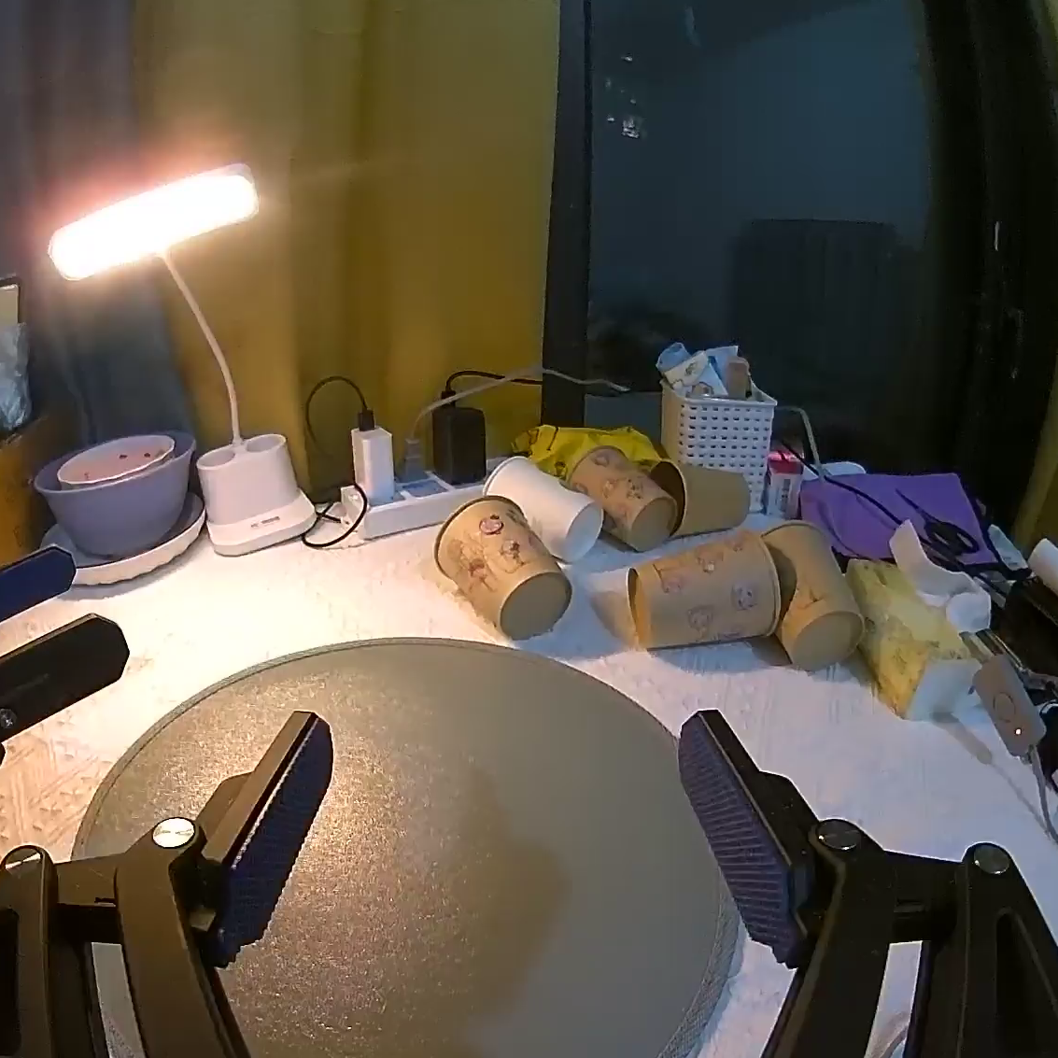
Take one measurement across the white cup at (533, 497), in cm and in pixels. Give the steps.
Real span ≈ 10.2 cm
Opposite edges: (494, 468), (594, 543)
Span in pixels = √((594 − 494)² + (543 − 468)²) = 125 px
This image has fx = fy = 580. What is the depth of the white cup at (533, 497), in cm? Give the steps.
Depth = focal length × real span / span in pixels = 580 × 10.2 / 125 = 47.3 cm
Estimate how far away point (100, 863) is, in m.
0.07
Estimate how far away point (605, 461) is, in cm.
49.0
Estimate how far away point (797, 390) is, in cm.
85.8
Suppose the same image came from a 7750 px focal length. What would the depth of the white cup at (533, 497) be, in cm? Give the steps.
Depth = focal length × real span / span in pixels = 7750 × 10.2 / 125 = 632.4 cm
